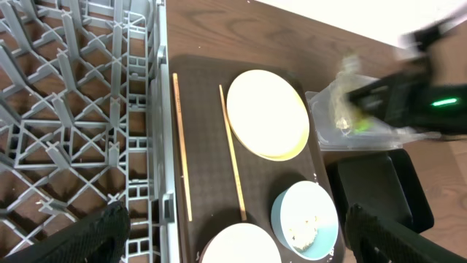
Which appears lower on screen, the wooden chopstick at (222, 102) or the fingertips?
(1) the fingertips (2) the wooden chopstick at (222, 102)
(1)
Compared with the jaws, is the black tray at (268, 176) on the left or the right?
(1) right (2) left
(1)
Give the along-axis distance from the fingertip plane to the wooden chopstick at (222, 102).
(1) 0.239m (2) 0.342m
(2)
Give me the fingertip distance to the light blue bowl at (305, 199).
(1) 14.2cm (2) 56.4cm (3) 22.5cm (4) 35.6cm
(4)
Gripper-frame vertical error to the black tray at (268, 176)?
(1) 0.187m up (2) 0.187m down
(2)
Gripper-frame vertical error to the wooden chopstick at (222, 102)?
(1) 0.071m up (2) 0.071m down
(2)
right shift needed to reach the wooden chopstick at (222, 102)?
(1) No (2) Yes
(1)
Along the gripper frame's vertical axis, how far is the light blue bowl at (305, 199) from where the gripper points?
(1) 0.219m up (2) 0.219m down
(2)
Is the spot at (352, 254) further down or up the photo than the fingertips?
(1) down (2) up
(1)
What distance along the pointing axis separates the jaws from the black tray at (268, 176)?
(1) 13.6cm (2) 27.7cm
(2)
